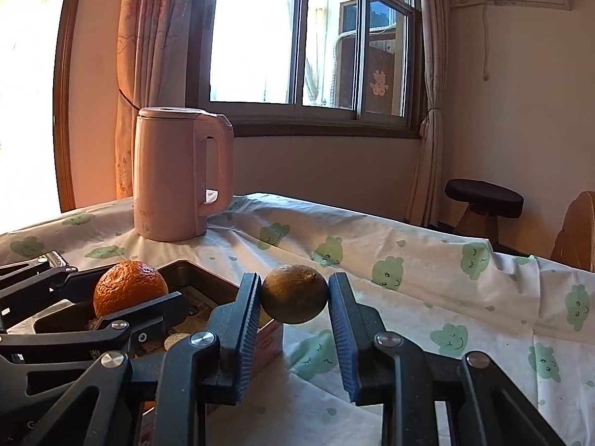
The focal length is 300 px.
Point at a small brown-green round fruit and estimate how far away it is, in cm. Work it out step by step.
Position in the image: (295, 293)
Opposite edges: (294, 264), (294, 324)
Span in the image = 324 - 264 = 60 px
Real span ≈ 2.4 cm
Depth = focal length * real span / span in the image = 300 * 2.4 / 60 = 12.0 cm
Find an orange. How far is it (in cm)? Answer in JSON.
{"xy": [129, 293], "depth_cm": 13.3}
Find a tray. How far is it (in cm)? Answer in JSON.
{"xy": [210, 286], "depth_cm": 31.9}
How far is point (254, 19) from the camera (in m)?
1.29
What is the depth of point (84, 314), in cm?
17.9
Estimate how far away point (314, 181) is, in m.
1.66
